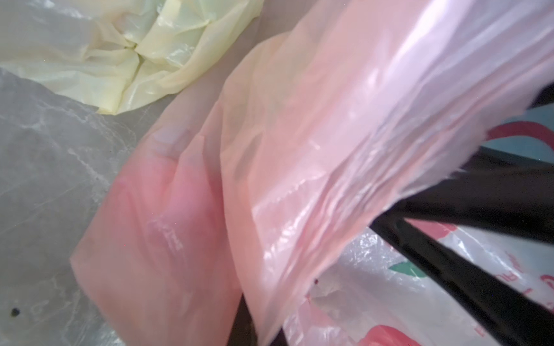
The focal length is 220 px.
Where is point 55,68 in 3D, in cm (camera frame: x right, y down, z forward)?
(-10.6, -4.7, 9.3)

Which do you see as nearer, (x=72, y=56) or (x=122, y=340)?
(x=72, y=56)

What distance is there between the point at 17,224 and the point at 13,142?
0.143 ft

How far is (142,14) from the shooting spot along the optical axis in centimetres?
10.1

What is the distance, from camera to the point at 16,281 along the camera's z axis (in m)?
0.102

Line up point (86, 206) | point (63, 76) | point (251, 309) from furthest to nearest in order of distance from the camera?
1. point (86, 206)
2. point (63, 76)
3. point (251, 309)

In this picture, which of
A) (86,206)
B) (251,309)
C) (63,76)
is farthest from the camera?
(86,206)

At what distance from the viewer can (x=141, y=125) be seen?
0.442 ft

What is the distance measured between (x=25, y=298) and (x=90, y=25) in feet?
0.438

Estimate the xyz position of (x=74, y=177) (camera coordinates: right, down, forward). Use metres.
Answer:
(-0.120, 0.003, 0.117)

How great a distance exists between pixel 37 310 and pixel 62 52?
0.406 ft

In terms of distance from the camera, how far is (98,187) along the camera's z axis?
12.1cm

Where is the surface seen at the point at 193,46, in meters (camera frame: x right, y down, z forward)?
(-0.044, -0.062, 0.108)

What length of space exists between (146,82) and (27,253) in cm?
10.8

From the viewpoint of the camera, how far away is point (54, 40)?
86mm

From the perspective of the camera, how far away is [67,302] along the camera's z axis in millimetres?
108

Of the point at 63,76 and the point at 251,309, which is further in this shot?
the point at 63,76

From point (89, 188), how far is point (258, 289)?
0.389 feet

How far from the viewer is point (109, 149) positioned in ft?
0.414

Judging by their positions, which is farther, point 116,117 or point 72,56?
point 116,117

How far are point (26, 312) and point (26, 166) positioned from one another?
0.238ft

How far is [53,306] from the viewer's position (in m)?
0.106

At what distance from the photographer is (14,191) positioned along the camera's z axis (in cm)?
10.6
